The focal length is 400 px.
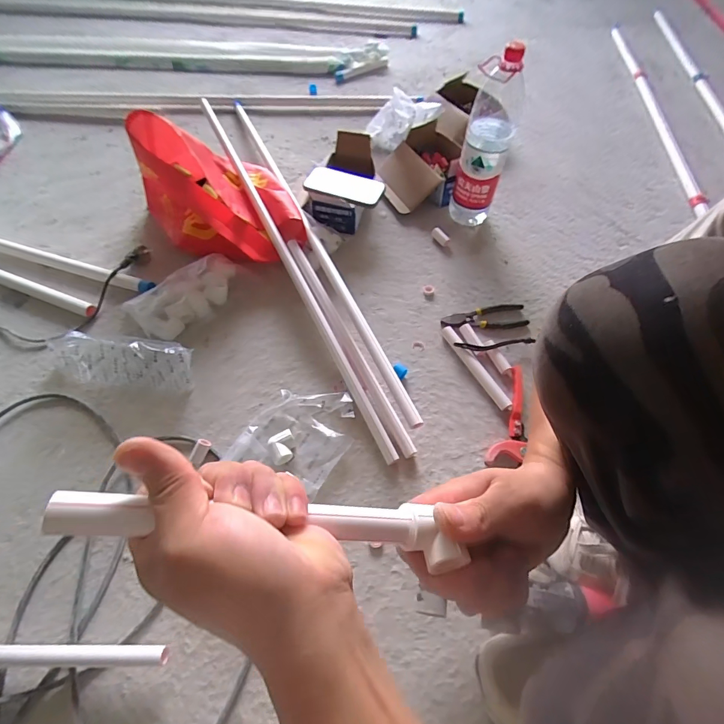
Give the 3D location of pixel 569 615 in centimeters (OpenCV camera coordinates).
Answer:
(22.6, 27.6, 43.4)

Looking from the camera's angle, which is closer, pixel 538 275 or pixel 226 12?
pixel 538 275

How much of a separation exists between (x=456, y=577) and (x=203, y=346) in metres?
0.61

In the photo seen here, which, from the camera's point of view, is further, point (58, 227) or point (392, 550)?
point (58, 227)

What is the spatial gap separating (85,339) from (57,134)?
31.84 inches

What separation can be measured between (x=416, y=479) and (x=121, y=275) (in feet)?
2.19

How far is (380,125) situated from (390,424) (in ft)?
2.49

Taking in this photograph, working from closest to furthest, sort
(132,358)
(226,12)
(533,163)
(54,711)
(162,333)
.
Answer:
1. (54,711)
2. (132,358)
3. (162,333)
4. (533,163)
5. (226,12)

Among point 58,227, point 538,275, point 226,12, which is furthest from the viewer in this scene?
point 226,12

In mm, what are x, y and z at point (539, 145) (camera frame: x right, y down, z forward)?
(457, -558, 1029)

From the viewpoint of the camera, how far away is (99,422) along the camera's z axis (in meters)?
0.64

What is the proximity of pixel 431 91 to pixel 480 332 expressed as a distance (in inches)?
38.11

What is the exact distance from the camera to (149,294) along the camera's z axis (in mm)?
739

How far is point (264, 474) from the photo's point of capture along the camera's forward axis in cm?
23.9

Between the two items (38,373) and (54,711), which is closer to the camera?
(54,711)

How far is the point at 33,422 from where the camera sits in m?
0.64

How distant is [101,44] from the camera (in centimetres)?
117.3

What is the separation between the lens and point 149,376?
0.65 metres

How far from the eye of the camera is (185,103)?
3.643 feet

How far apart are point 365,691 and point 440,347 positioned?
57.8cm

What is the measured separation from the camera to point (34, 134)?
3.557 ft

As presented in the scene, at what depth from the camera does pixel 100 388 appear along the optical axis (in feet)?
2.20

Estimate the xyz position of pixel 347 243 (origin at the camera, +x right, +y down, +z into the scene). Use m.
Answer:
(-0.031, -0.248, 0.836)
